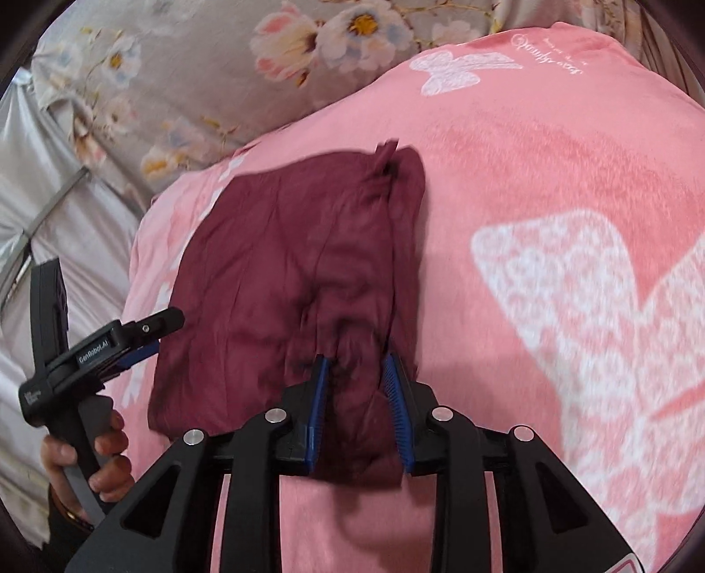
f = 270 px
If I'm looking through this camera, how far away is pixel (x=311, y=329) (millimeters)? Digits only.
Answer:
150
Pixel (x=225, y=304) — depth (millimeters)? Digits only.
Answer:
189
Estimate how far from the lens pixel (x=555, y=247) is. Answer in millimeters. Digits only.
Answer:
135
